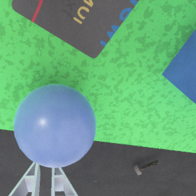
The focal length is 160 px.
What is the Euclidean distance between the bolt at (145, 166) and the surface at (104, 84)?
around 0.109 m
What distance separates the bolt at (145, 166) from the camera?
around 0.175 m
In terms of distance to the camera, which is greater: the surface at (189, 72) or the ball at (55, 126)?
the surface at (189, 72)
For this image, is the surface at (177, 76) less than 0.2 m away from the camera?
yes
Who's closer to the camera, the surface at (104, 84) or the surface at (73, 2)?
the surface at (73, 2)
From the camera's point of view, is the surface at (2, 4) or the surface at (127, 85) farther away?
the surface at (127, 85)
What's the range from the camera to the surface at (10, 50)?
around 0.084 m
